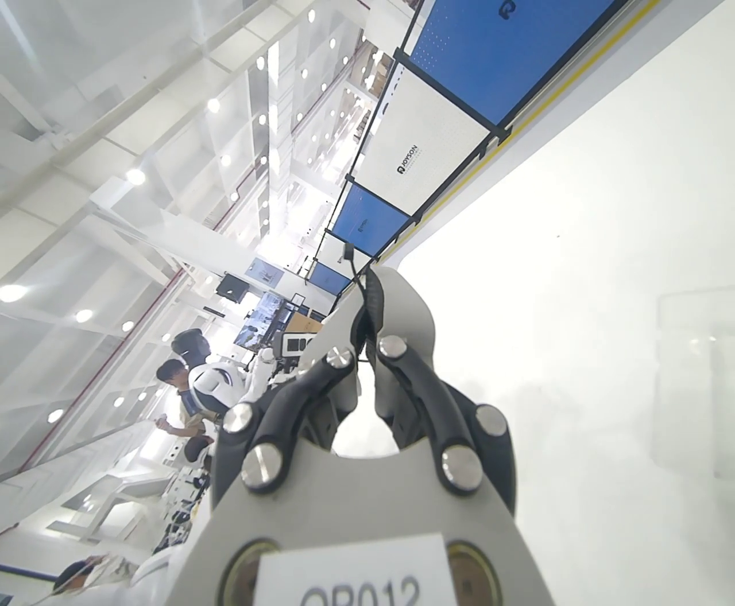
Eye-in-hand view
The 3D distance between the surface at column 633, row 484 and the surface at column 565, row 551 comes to 6 cm.
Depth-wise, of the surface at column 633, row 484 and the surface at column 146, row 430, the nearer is the surface at column 633, row 484.
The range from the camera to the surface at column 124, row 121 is 452 cm.
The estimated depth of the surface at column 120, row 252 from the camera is 554 cm.
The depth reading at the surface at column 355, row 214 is 345 cm.
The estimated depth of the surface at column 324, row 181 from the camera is 769 cm.
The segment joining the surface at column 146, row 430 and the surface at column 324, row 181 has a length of 837 cm.
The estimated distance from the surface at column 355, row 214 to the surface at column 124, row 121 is 476 cm.
